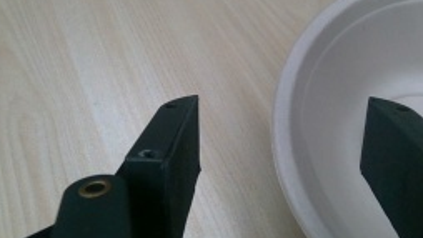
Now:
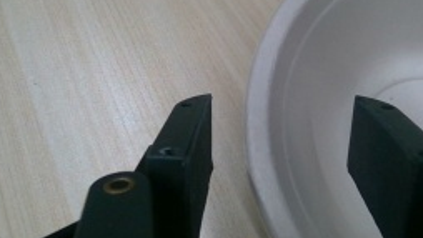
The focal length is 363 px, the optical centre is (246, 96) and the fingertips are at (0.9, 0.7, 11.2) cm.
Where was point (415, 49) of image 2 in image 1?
[409, 70]
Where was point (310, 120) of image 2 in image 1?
[323, 129]
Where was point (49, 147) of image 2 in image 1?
[108, 156]
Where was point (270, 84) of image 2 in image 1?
[291, 99]
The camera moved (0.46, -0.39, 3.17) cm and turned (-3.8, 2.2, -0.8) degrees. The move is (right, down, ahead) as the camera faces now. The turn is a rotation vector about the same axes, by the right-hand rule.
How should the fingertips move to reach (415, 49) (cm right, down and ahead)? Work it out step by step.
Match in image 1: (409, 70)
Lens distortion: small
With the camera's turn undone = (409, 70) rotated by (3.8, -2.2, 0.8) degrees = (394, 48)
Disparity in x = 394 − 415 = -21 px
Pixels from centre = 394 − 246 = 148 px
Depth = (focal length × move right − pixels from centre × move ahead) / disparity = (363 × 0.46 − 148 × 3.17) / (-21) = (166.98 − 469.16) / (-21) = -302.18 / (-21) = 14.4 cm
Right of the camera = (x − centre x) × depth / focal length = (415 − 246) × 14.4 / 363 = 6.7 cm
Down from the camera = (y − centre y) × depth / focal length = (49 − 96) × 14.4 / 363 = -1.9 cm
Offset = (right, down, depth) − fingertips = (6.7, -1.9, 14.4) − (0.9, 0.7, 11.2) = (5.8, -2.6, 3.2) cm
Between the fingers? no
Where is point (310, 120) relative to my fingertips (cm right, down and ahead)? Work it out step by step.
Match in image 1: (323, 129)
Lens distortion: small
With the camera's turn undone = (323, 129) rotated by (3.8, -2.2, 0.8) degrees = (308, 106)
Disparity in y = 106 − 120 = -14 px
Pixels from centre = 106 − 96 = 10 px
Depth = (focal length × move down − pixels from centre × move ahead) / disparity = (363 × (-0.39) − 10 × 3.17) / (-14) = (-141.57 − 31.7) / (-14) = -173.27 / (-14) = 12.4 cm
Right of the camera = (x − centre x) × depth / focal length = (310 − 246) × 12.4 / 363 = 2.2 cm
Down from the camera = (y − centre y) × depth / focal length = (120 − 96) × 12.4 / 363 = 0.8 cm
Offset = (right, down, depth) − fingertips = (2.2, 0.8, 12.4) − (0.9, 0.7, 11.2) = (1.3, 0.1, 1.2) cm
Between the fingers? maybe
